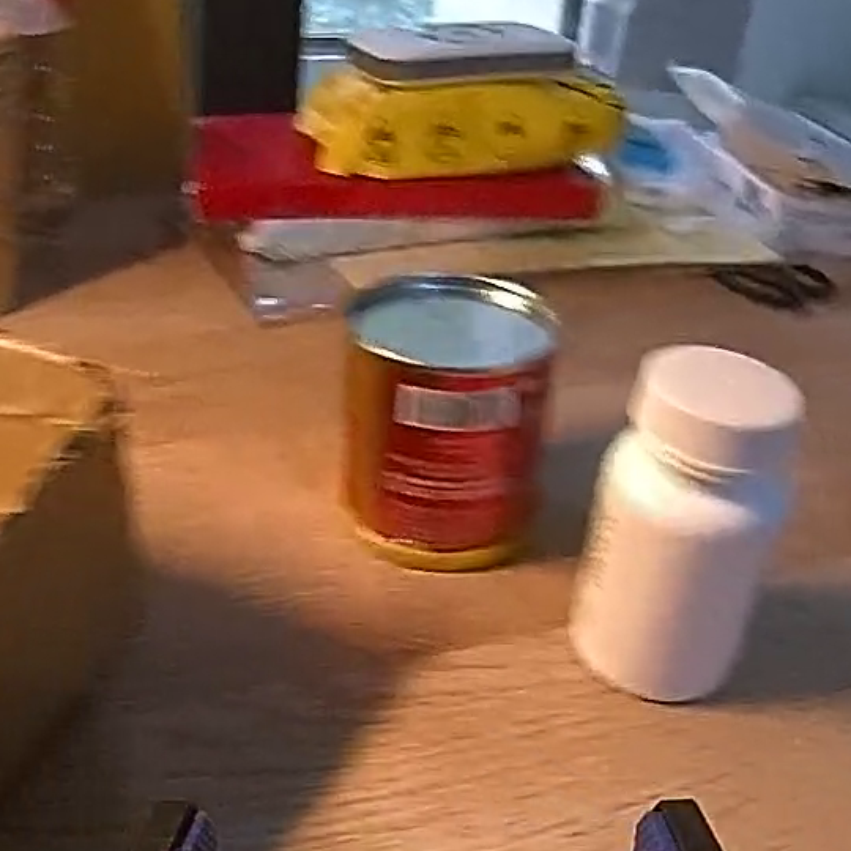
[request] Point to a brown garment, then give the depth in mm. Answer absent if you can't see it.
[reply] absent
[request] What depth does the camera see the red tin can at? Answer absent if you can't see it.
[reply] 231 millimetres
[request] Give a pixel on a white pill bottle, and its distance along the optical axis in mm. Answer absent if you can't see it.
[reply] (x=691, y=520), 195 millimetres
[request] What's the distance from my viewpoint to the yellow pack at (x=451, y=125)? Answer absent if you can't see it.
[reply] 382 millimetres
